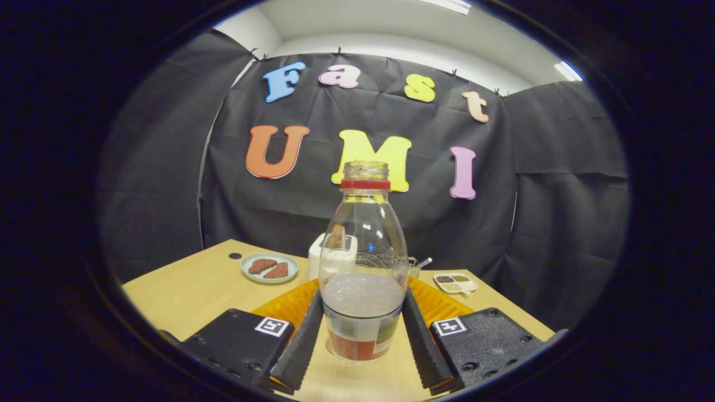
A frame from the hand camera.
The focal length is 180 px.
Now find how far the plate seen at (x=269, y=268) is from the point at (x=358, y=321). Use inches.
About 22.2 inches, straight-line.

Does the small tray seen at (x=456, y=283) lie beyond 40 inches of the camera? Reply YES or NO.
NO

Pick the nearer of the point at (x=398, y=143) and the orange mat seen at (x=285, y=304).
The nearer one is the orange mat seen at (x=285, y=304).

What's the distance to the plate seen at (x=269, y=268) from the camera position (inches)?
Looks like 20.9 inches.

